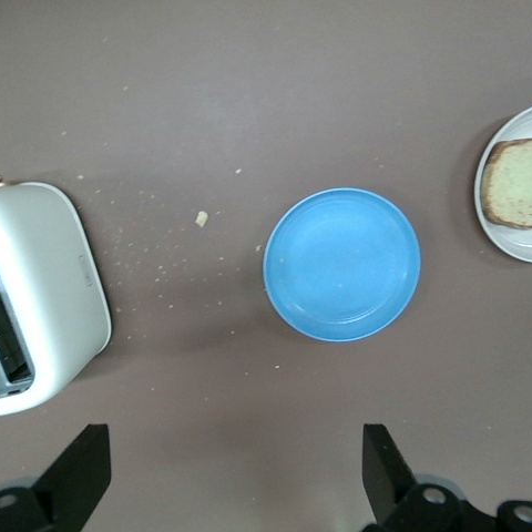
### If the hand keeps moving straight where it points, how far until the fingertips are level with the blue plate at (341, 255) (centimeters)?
39.8

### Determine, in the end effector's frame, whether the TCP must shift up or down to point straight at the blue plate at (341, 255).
up

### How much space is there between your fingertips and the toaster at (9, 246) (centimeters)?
32.9

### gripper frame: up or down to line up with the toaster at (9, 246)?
up

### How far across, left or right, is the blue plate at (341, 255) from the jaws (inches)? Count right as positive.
+4.3

